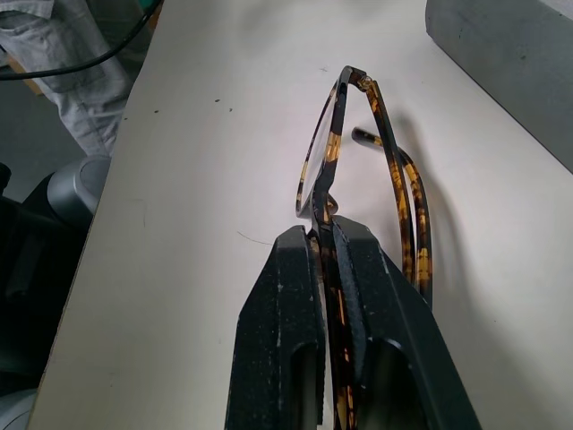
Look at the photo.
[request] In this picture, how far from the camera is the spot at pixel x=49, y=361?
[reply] It's roughly 5.1 inches from the lens.
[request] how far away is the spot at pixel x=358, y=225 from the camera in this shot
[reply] About 3.4 inches.
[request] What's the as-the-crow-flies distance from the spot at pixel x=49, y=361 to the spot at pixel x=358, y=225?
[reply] Best guess: 5.0 inches.
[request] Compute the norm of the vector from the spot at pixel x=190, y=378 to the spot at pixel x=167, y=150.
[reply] Around 4.6 inches, point to point.
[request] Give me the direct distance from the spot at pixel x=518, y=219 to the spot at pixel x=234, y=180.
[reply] Roughly 4.4 inches in a straight line.
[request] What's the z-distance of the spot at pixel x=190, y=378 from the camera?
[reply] It's about 4.5 inches away.
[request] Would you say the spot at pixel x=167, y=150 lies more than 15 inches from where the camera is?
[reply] no
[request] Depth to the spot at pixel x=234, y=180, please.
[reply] Roughly 6.3 inches.
